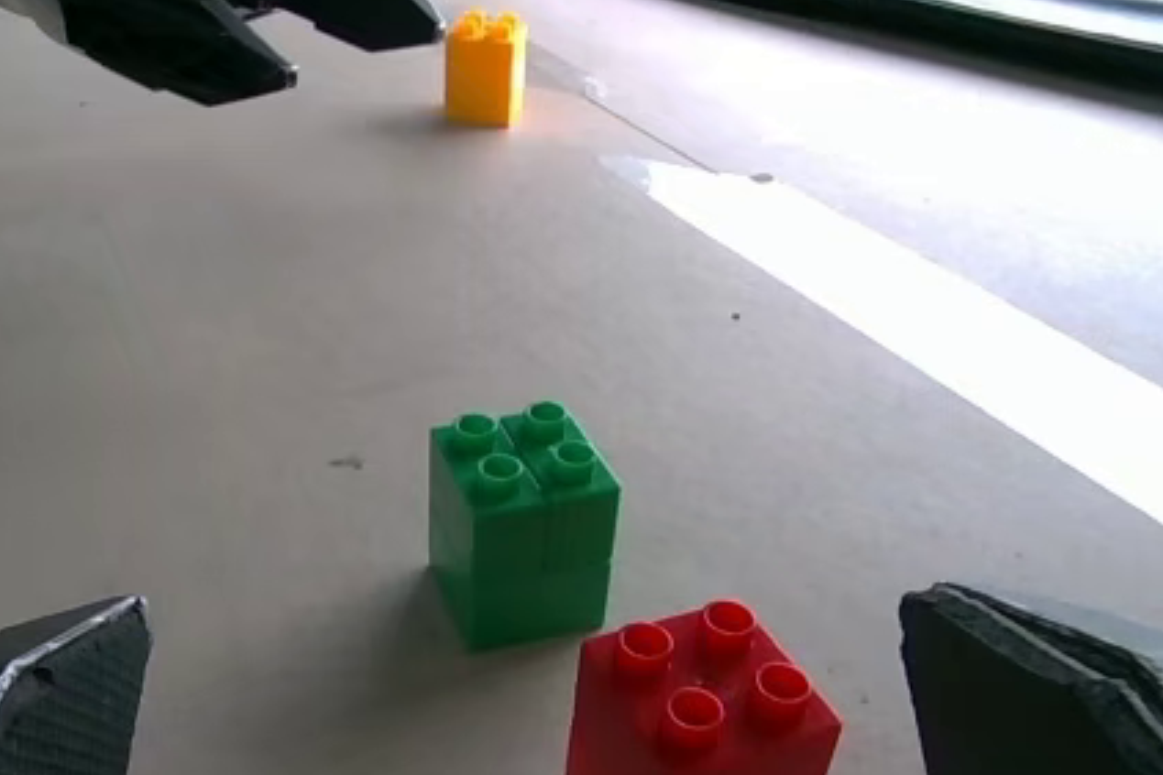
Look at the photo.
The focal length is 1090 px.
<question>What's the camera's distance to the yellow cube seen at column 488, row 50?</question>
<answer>The depth is 0.463 m.</answer>
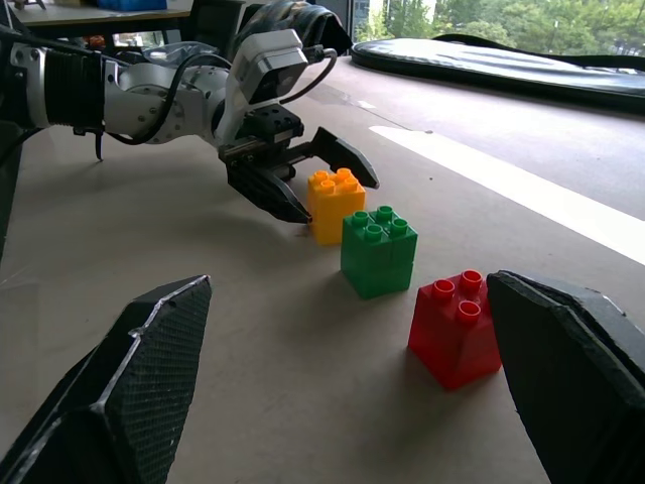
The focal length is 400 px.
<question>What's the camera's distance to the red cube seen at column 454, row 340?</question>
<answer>The depth is 0.161 m.</answer>
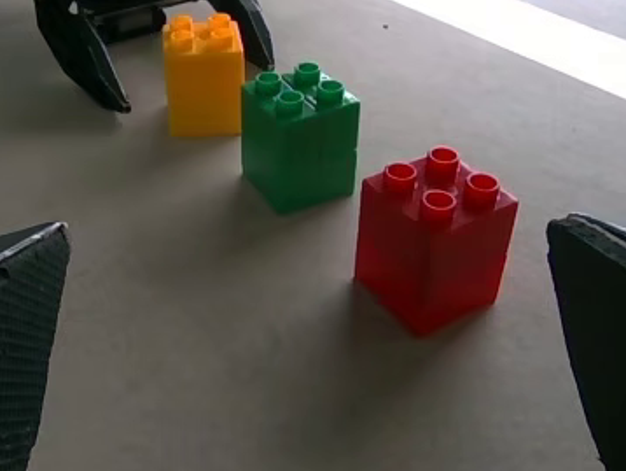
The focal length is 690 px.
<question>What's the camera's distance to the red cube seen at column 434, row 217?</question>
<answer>The depth is 0.175 m.</answer>
